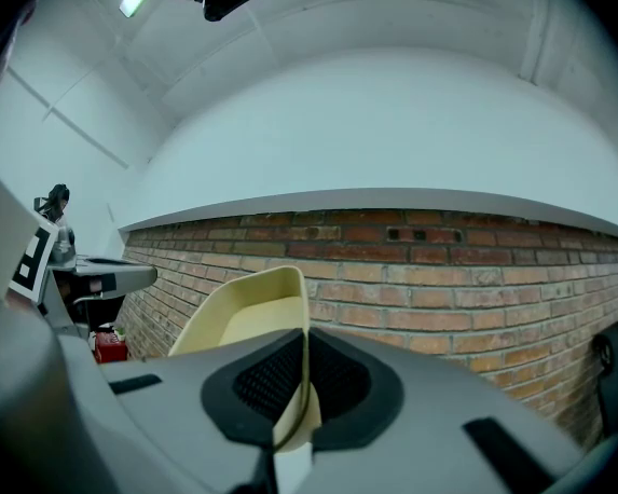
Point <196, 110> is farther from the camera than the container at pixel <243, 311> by 125.9 cm.
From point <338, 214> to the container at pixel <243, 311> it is 40.4 cm.
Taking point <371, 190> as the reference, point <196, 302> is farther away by 20.7 cm.
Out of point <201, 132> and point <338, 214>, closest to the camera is point <338, 214>.
